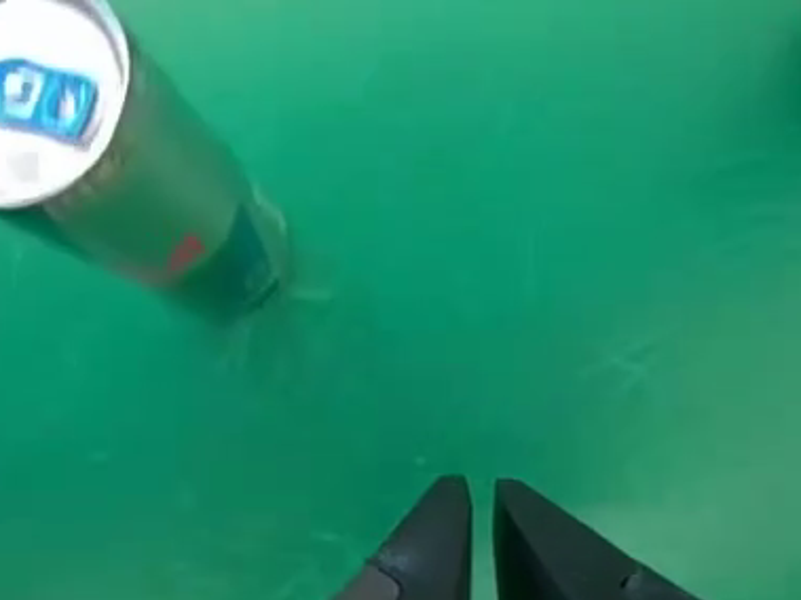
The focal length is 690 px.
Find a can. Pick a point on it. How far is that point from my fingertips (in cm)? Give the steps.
Where the fingertips would meet: pixel (481, 506), depth ≈ 11.0 cm
Can: pixel (47, 125), depth ≈ 13.8 cm
Ahead = object depth − fingertip depth = 13.8 − 11.0 = 2.8 cm
Right of the fingertips ≈ -8.5 cm
Down from the fingertips ≈ -7.2 cm
Total distance = √(ahead² + right² + down²) = √(2.8² + (-8.5)² + (-7.2)²) = 11.5 cm
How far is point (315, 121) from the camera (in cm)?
27.0
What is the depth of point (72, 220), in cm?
14.8
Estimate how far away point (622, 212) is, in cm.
25.8
